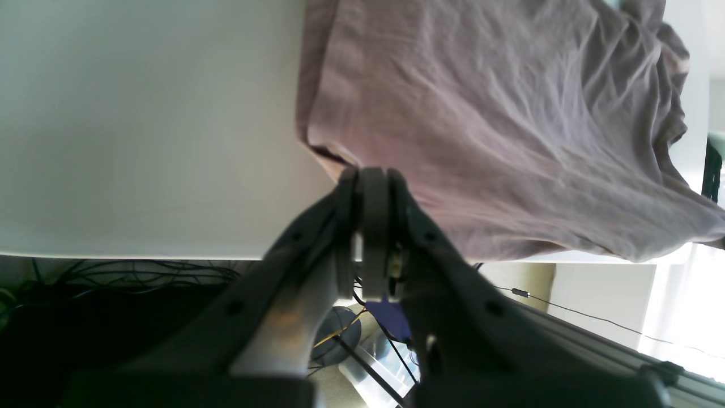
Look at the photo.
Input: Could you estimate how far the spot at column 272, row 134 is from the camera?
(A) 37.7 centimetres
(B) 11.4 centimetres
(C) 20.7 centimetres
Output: C
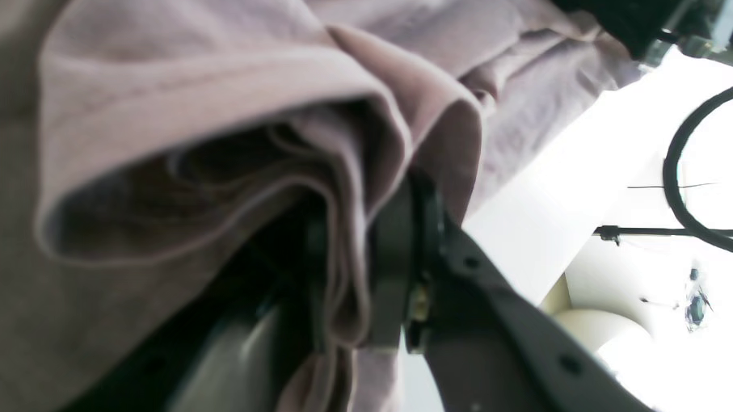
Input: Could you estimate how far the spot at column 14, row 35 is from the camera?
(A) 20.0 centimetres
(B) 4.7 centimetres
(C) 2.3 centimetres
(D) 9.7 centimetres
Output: D
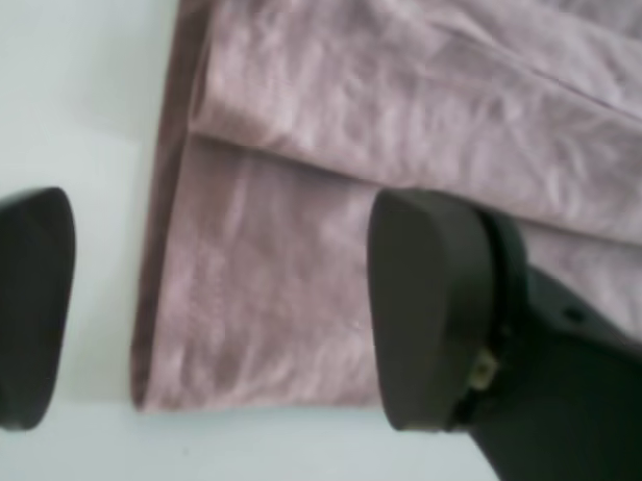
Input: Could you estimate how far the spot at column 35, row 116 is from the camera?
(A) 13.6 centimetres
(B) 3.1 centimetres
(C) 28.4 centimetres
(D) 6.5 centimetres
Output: A
